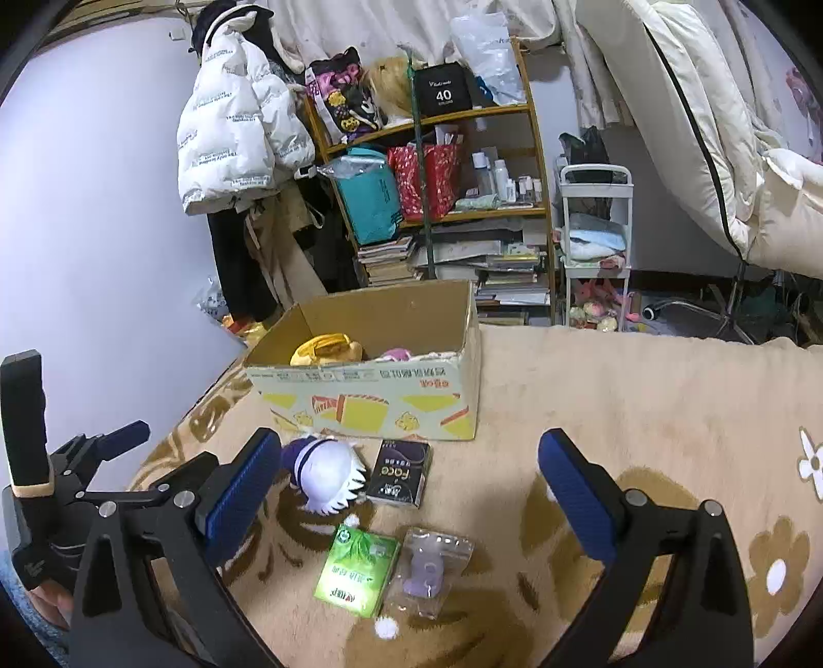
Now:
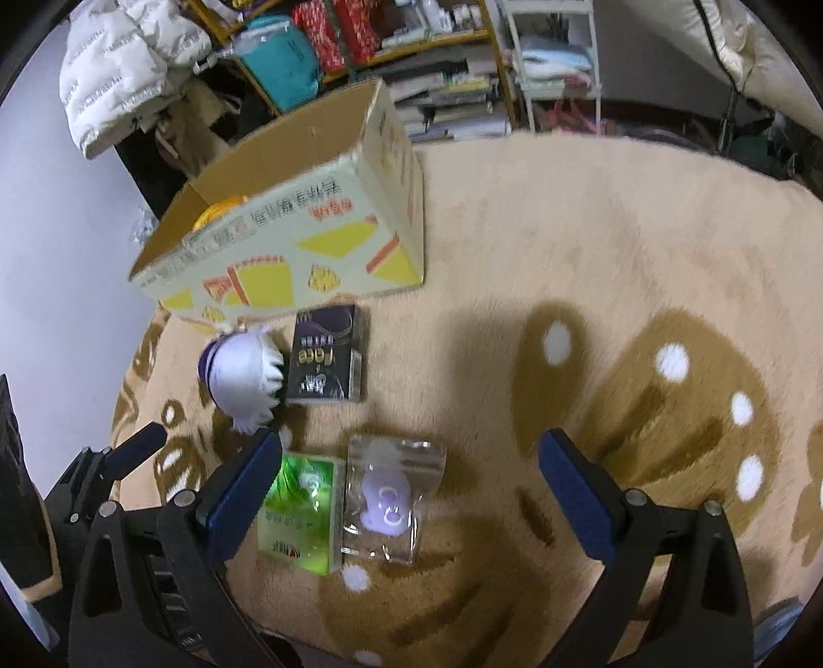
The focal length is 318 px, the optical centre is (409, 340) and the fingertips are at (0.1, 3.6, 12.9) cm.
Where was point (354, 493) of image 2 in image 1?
[402, 566]
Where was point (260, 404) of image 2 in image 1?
[340, 495]
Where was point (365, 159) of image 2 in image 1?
[464, 357]
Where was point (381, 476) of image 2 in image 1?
[426, 557]
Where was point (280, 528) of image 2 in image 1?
[343, 580]
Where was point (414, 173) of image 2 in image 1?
[479, 357]
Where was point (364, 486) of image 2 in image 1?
[412, 562]
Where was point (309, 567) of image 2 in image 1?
[357, 610]
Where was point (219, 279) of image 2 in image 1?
[328, 399]
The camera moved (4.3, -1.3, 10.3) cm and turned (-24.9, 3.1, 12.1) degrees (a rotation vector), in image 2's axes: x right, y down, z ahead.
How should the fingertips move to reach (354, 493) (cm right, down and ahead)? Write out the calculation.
Same point in image 1: (402, 566)
Lens distortion: too large to triangulate
Depth by eye ~ 17.4 cm
Right of the camera ~ -3.3 cm
Down from the camera ~ 9.2 cm
From the fingertips = (right, down, depth) - fingertips = (-3.3, 9.2, 17.4) - (0.1, 3.6, 12.9) = (-3.4, 5.6, 4.5) cm
Between the fingers? no
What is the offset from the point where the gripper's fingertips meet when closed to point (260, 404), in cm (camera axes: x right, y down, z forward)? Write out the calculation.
Same point in image 1: (340, 495)
Lens distortion: too large to triangulate
Depth by eye ~ 20.1 cm
Right of the camera ~ -10.4 cm
Down from the camera ~ 4.4 cm
From the fingertips = (right, down, depth) - fingertips = (-10.4, 4.4, 20.1) - (0.1, 3.6, 12.9) = (-10.5, 0.8, 7.2) cm
Between the fingers? no
